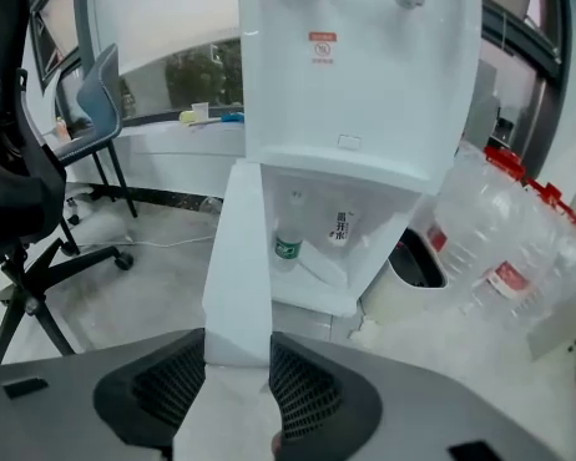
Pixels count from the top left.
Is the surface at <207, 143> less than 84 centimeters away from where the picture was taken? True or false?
True
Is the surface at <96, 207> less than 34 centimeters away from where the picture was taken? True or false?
False
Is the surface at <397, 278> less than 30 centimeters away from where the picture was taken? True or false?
False
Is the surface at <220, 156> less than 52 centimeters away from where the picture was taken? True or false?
False
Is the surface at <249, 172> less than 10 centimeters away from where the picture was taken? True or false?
False
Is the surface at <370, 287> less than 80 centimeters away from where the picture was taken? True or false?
True
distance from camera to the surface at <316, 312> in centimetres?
52.1 centimeters
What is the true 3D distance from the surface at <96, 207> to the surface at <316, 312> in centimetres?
133.2 centimeters
